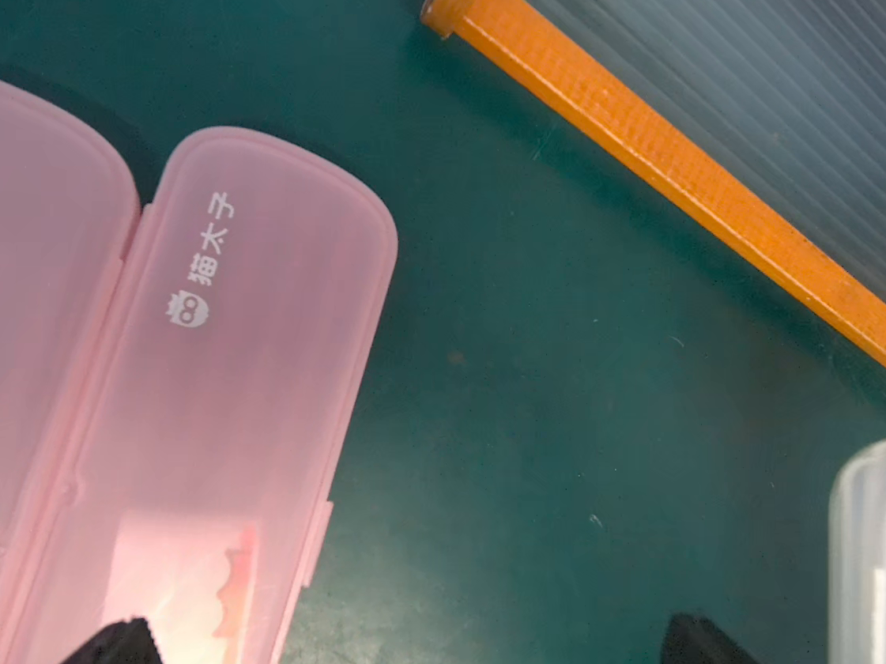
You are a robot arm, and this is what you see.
- Does the labelled pink case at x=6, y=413 lie left or right of the jaws?
Options: right | left
- left
- Along the approach direction, how far is the labelled pink case past the fingertips?
Options: 3.9 cm | 5.7 cm
- 5.7 cm
- Please report the up or down distance, in the wrist camera image, between the gripper's pointing line and the labelled pink case.
- 0.3 cm up
